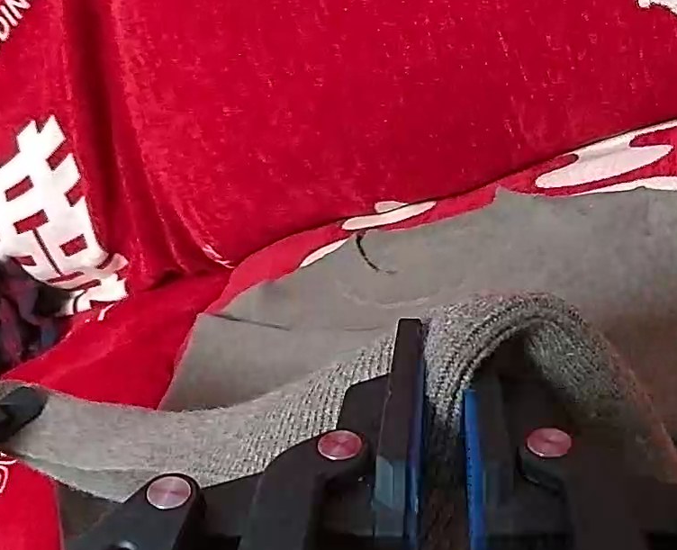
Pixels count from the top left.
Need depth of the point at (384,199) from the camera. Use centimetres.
46.4cm
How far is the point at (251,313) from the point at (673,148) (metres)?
0.362m
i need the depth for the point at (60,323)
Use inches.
30.6in
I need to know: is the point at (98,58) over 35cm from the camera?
yes
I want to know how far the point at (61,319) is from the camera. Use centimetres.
79.8cm
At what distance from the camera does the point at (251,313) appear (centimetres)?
47.9cm
